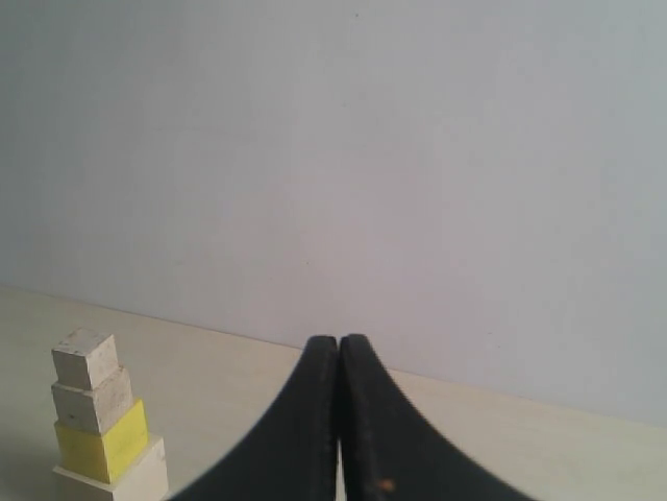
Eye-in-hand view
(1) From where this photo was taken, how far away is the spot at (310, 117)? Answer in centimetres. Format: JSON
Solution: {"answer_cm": 74.1}
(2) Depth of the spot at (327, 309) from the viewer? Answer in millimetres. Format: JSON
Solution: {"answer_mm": 848}
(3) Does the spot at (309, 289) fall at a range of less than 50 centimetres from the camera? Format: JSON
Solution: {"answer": false}
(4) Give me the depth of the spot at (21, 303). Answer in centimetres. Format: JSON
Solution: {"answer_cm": 102.5}
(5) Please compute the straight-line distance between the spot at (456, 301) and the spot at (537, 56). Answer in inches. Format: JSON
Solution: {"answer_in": 13.7}
